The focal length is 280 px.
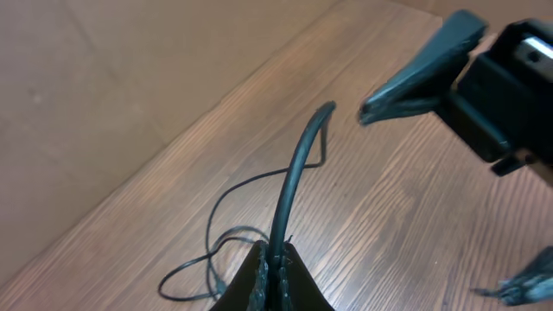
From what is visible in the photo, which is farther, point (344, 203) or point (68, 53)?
point (344, 203)

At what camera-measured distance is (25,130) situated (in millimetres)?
372

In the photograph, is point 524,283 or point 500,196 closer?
point 524,283

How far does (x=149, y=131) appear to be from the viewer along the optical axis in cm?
53.2

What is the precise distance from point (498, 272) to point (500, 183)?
15.9cm

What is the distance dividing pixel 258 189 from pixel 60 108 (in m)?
0.32

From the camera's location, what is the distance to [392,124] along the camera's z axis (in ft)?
1.88

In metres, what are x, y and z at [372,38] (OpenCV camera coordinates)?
(0.248, -0.305, 0.726)

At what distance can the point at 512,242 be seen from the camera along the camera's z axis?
0.43m

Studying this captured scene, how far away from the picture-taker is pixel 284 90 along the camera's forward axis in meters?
0.65

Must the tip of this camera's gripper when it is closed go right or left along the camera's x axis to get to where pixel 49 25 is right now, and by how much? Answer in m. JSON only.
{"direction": "left", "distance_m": 0.273}

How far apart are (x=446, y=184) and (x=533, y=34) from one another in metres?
0.40

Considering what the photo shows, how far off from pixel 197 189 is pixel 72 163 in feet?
0.66

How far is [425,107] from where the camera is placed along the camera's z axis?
18.1 centimetres

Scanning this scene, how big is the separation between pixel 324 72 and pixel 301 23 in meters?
0.18

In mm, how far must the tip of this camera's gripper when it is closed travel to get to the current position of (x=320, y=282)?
370

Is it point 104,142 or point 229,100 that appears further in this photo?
point 229,100

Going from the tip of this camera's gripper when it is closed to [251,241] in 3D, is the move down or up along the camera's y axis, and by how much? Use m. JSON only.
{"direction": "down", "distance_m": 0.108}

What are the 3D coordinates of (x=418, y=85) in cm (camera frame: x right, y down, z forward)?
(7.8, -3.9, 15.5)

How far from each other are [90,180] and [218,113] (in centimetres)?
27.5

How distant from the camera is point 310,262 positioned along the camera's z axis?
1.445 ft

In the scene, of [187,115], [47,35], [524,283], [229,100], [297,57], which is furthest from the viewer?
[297,57]

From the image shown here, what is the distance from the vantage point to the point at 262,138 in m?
0.58

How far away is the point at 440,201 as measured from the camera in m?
0.48

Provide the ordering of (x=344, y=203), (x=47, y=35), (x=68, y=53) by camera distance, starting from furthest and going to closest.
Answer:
(x=344, y=203)
(x=68, y=53)
(x=47, y=35)

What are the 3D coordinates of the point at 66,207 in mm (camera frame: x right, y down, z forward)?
(-361, 89, 477)

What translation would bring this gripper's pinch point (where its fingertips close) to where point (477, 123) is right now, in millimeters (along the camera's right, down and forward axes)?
(125, -53, 77)
